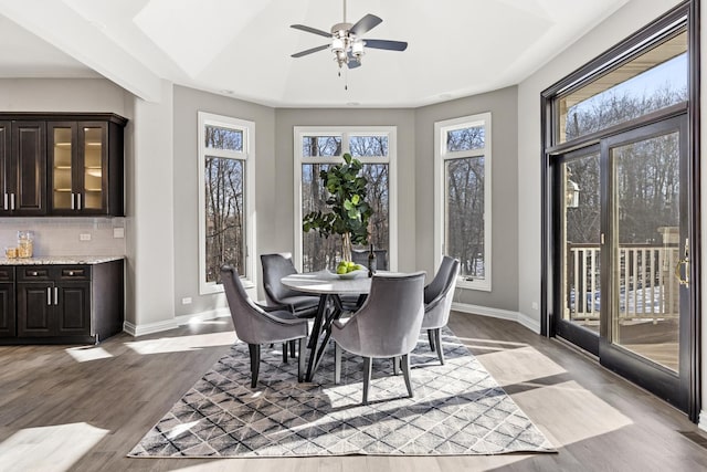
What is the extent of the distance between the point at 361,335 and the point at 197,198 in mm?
3561

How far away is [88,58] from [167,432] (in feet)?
10.6

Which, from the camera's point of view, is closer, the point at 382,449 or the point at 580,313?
the point at 382,449

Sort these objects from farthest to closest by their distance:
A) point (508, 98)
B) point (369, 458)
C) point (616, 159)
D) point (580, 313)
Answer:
point (508, 98) > point (580, 313) > point (616, 159) > point (369, 458)

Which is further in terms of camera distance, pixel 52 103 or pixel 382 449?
pixel 52 103

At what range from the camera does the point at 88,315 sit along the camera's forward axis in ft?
15.0

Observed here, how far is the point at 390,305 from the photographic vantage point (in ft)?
9.55

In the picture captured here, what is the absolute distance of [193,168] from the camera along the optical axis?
558 centimetres

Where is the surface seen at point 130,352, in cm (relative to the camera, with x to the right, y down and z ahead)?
(-228, 119, 435)

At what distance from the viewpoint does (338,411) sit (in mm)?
2910

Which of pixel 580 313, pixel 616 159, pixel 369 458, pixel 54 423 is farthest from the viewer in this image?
pixel 580 313

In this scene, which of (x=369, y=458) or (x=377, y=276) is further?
(x=377, y=276)

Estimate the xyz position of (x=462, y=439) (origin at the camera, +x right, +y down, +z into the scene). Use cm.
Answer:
(65, 122, 255)

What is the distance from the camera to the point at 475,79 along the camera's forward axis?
5.31m

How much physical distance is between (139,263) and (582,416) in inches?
184

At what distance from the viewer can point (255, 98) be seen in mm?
5965

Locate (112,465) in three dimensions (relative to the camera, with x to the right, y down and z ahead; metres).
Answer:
(-1.30, 1.24, 2.29)

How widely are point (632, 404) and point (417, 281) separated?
5.86 feet

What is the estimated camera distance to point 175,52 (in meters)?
4.43

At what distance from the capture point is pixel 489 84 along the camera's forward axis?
5430 millimetres

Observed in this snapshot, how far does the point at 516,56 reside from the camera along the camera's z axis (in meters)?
4.61

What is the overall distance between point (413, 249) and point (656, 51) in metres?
3.87

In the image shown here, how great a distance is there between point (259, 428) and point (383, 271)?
2617 mm
